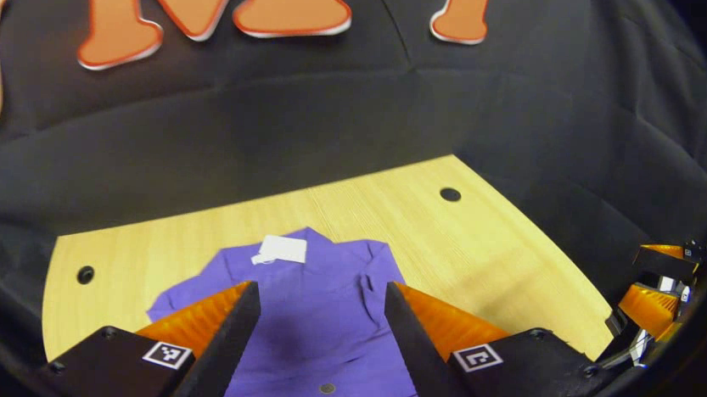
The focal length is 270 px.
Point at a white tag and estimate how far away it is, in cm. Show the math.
Position in the image: (282, 249)
Edges: (258, 250), (307, 248)
Size in pixels = √((307 − 258)² + (250 − 248)²) = 49 px
Physical size ≈ 9.4 cm
Distance from the camera = focal length × physical size / size in pixels = 270 × 9.4 / 49 = 51.8 cm
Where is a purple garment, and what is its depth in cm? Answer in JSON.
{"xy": [326, 343], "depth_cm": 34.0}
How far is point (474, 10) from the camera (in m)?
0.34
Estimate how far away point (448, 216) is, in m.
0.58
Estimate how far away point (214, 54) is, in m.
0.32
